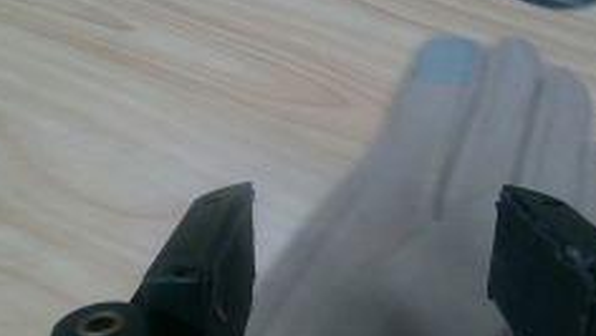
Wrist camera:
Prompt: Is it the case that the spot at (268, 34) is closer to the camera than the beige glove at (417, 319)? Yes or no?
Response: no

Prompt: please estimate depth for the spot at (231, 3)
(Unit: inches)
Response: 9.1 inches

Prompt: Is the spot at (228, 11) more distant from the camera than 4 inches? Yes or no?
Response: yes

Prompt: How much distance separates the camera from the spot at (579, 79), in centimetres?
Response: 18.9 centimetres

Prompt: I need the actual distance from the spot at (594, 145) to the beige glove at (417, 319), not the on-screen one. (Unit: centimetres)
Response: 8.4 centimetres

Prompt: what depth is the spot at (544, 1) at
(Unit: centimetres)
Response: 21.6 centimetres

